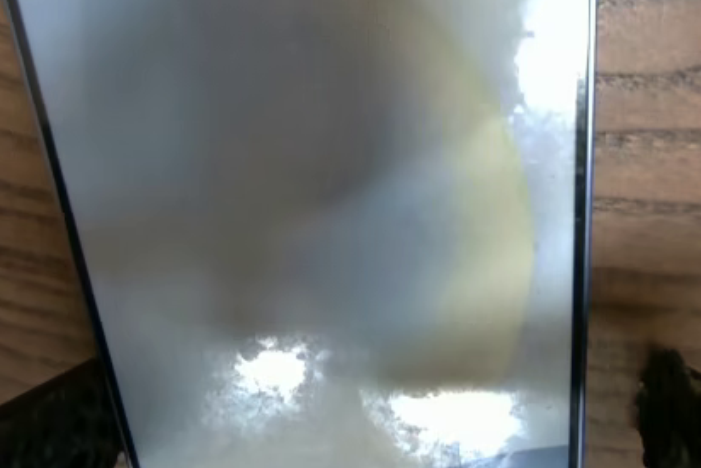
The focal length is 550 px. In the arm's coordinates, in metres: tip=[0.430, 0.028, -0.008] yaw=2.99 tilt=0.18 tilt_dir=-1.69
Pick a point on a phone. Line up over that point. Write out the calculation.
Phone: pixel (325, 176)
Spot straight below the gripper: (387, 388)
Gap right in the image: about -0.009 m
Gap up in the image: about 0.038 m
Image right, in the arm's axes = (cos(yaw), sin(yaw)) = (cos(2.99), sin(2.99)) = (-0.989, 0.151)
Image up, in the arm's axes = (-sin(yaw), cos(yaw)) = (-0.151, -0.989)
Move = gap right * image right + gap up * image up = -0.009 * (-0.989, 0.151) + 0.038 * (-0.151, -0.989) = (0.003, -0.039) m
Goal = tip + move = (0.430, 0.028) + (0.003, -0.039) = (0.433, -0.011) m
Length of the move = sqrt(0.003^2 + (-0.039)^2) = 0.039 m
Lined up to begin with (within 0.02 m)? 0.039 >= 0.02, so no
